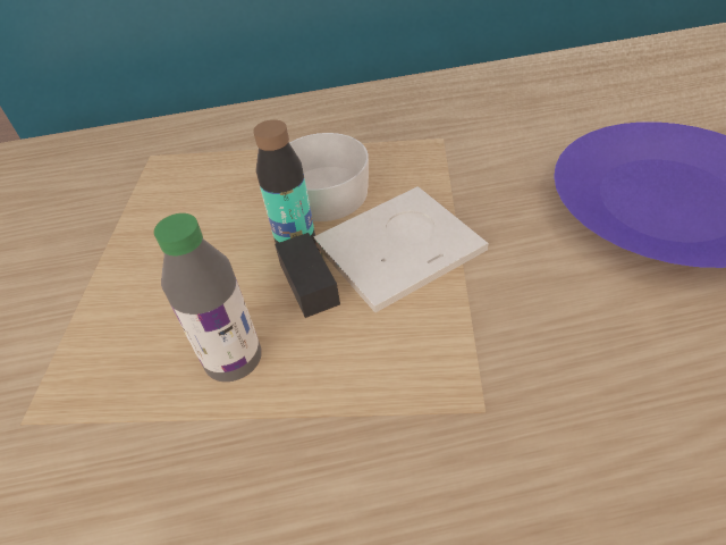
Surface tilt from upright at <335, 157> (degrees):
6
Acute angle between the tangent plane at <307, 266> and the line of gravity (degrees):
90
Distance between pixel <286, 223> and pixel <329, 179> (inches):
5
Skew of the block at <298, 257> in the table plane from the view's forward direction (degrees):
19
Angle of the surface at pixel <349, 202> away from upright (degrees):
7
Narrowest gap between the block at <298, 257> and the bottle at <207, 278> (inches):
2
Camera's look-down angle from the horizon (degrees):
46
